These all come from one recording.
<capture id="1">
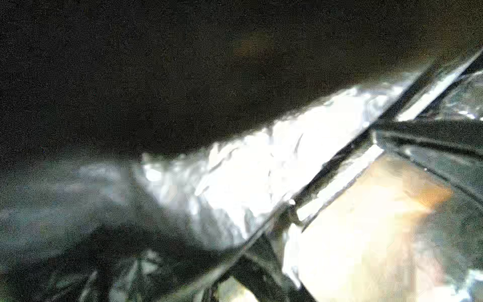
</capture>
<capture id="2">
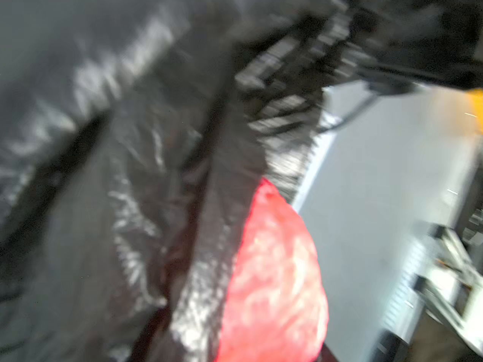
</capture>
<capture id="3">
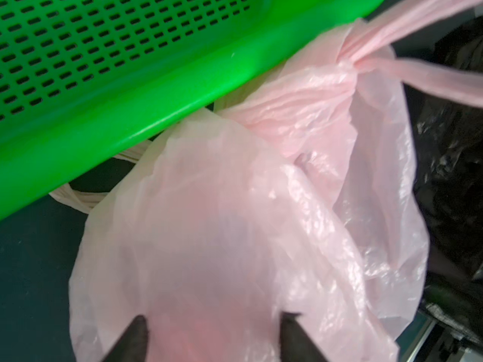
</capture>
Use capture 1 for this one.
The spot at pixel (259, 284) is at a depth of six centimetres.
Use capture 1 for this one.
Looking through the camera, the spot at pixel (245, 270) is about eight centimetres away.
